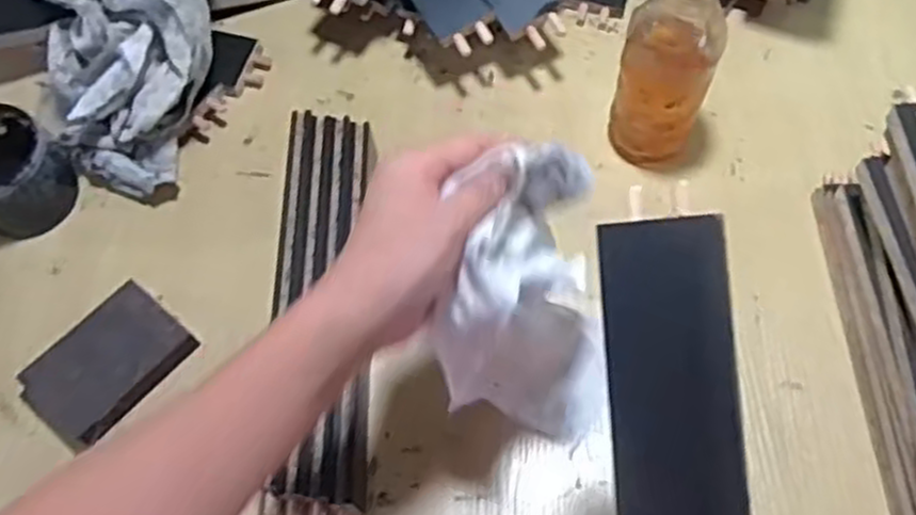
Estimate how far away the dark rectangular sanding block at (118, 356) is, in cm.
58.4
